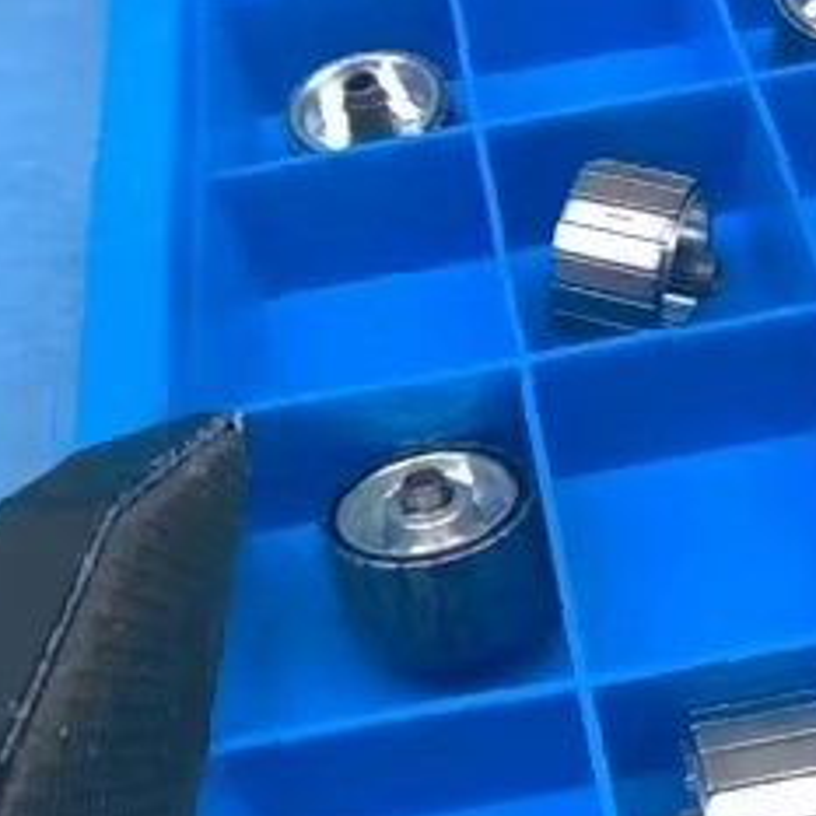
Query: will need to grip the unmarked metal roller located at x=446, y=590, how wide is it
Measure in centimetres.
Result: 3.2
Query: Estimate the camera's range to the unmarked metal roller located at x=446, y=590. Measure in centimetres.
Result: 20.9
